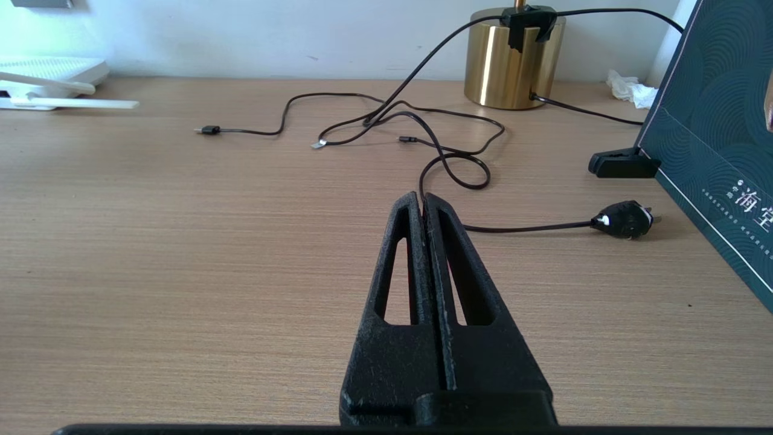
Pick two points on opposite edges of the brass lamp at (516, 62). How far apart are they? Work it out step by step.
True size ≈ 12.0 cm
Endpoints: (466, 58), (555, 66)
Size in pixels = sqrt((555 - 466)^2 + (66 - 58)^2) = 89 px
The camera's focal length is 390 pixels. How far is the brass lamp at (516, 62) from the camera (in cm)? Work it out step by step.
Distance = focal length * true size / size in pixels = 390 * 12.0 / 89 = 52.6 cm
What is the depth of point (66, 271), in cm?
31.7
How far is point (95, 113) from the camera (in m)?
0.552
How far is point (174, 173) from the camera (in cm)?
43.1
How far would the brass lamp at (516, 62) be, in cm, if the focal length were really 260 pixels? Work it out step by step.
Distance = focal length * true size / size in pixels = 260 * 12.0 / 89 = 35.1 cm
